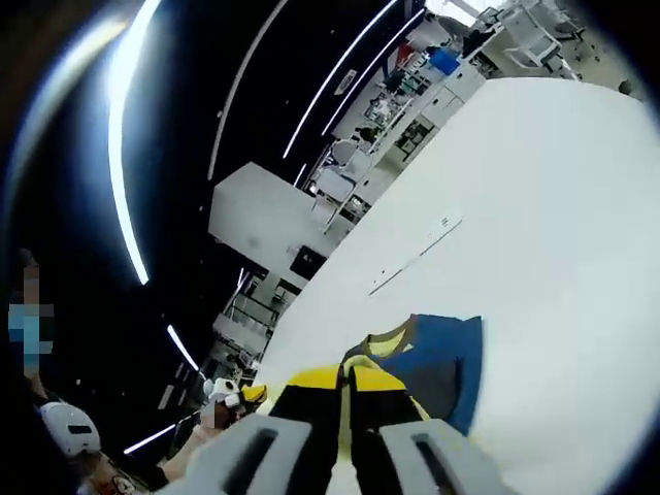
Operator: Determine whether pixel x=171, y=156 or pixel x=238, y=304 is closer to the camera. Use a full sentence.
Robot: Of pixel x=238, y=304 and pixel x=171, y=156, the one nearer the lens is pixel x=171, y=156.
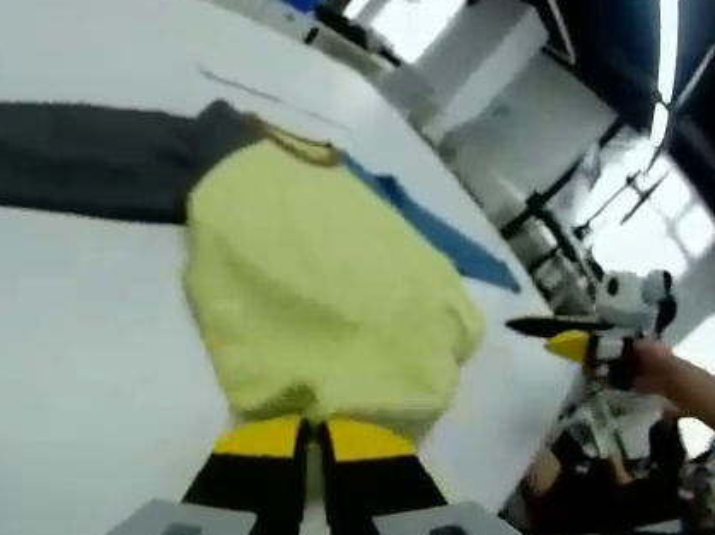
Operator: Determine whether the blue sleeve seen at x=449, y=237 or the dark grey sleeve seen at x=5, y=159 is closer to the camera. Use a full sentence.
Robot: Of the dark grey sleeve seen at x=5, y=159 and the blue sleeve seen at x=449, y=237, the one nearer the lens is the dark grey sleeve.
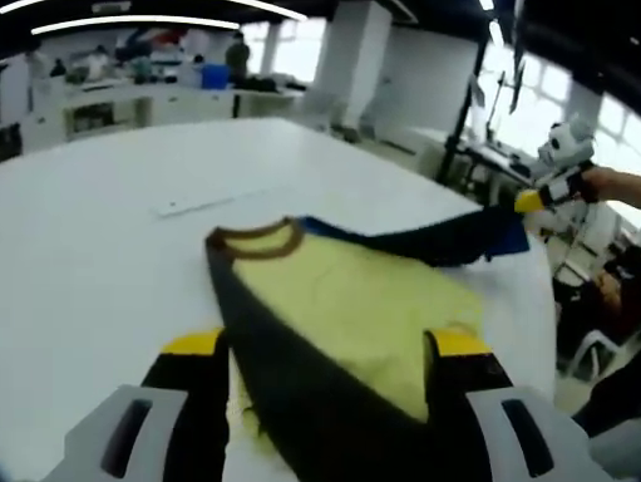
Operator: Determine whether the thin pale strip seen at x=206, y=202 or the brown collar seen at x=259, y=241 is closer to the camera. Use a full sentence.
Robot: Of the brown collar seen at x=259, y=241 and the thin pale strip seen at x=206, y=202, the one nearer the lens is the brown collar.
